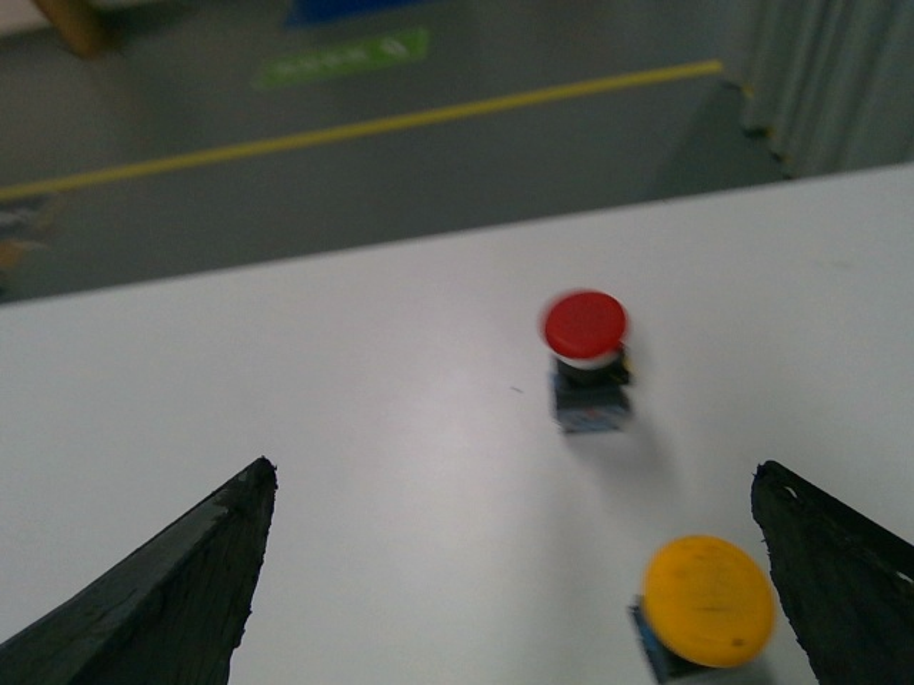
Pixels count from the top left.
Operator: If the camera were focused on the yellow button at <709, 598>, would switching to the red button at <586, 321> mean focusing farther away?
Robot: yes
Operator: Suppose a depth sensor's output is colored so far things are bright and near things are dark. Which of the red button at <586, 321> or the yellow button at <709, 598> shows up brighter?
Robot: the red button
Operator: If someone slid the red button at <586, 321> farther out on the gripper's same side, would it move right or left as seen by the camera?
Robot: right
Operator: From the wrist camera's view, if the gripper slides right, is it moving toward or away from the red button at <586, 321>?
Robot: toward
